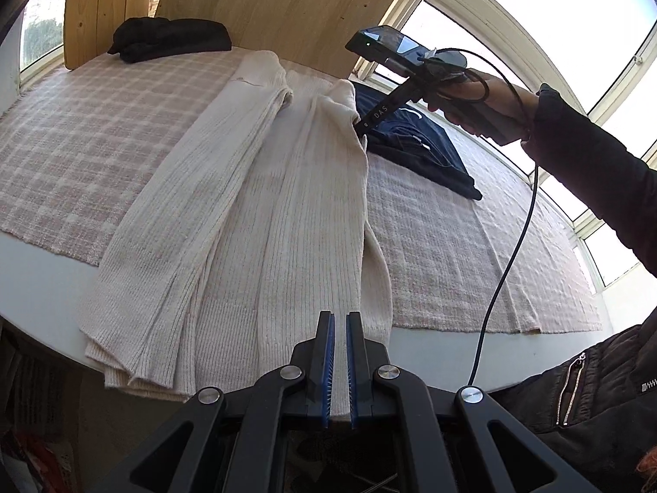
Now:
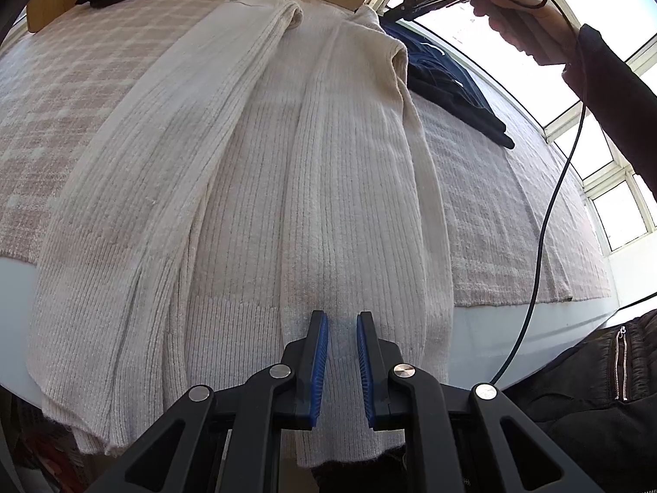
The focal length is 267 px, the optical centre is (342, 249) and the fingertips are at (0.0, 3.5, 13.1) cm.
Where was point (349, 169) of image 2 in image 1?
[313, 223]
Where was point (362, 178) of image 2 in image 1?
[321, 229]
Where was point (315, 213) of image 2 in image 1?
[285, 253]
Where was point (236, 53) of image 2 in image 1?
[240, 134]
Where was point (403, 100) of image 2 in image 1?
[364, 167]
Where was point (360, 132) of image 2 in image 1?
[325, 194]
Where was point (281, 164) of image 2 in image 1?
[266, 220]
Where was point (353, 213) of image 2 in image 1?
[312, 254]
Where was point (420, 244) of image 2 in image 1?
[358, 276]
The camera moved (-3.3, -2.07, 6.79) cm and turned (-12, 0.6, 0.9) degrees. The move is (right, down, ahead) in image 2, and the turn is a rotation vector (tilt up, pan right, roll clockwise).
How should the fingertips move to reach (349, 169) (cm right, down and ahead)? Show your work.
Same point in image 1: (313, 223)
Lens distortion: small
Without the rotation = (313, 223) rotated by (12, -0.6, -0.9) degrees = (308, 165)
Disparity in x = 308 − 349 = -41 px
Pixels from centre = 308 − 342 = -34 px
Depth = (focal length × move right − pixels from centre × move ahead) ÷ disparity = (267 × (-3.3) − (-34) × 6.79) ÷ (-41) = (-881.1 − (-230.86)) ÷ (-41) = -650.24 ÷ (-41) = 15.9 cm
Right of the camera = (x − centre x) × depth ÷ focal length = (349 − 342) × 15.9 ÷ 267 = 0.4 cm
Down from the camera = (y − centre y) × depth ÷ focal length = (169 − 249) × 15.9 ÷ 267 = -4.8 cm
From the fingertips = (right, down, depth) − fingertips = (0.4, -4.8, 15.9) − (0.0, 3.5, 13.1) = (0.4, -8.3, 2.8) cm
If I closed now, would that point be between the fingertips? no
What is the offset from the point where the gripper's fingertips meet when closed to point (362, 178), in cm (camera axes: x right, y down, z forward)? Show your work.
Same point in image 1: (321, 229)
Lens distortion: small
Without the rotation = (321, 229) rotated by (12, -0.6, -0.9) degrees = (317, 171)
Disparity in x = 317 − 362 = -45 px
Pixels from centre = 317 − 342 = -25 px
Depth = (focal length × move right − pixels from centre × move ahead) ÷ disparity = (267 × (-3.3) − (-25) × 6.79) ÷ (-45) = (-881.1 − (-169.75)) ÷ (-45) = -711.35 ÷ (-45) = 15.8 cm
Right of the camera = (x − centre x) × depth ÷ focal length = (362 − 342) × 15.8 ÷ 267 = 1.2 cm
Down from the camera = (y − centre y) × depth ÷ focal length = (178 − 249) × 15.8 ÷ 267 = -4.2 cm
From the fingertips = (right, down, depth) − fingertips = (1.2, -4.2, 15.8) − (0.0, 3.5, 13.1) = (1.2, -7.7, 2.7) cm
If I closed now, would that point be between the fingertips? no
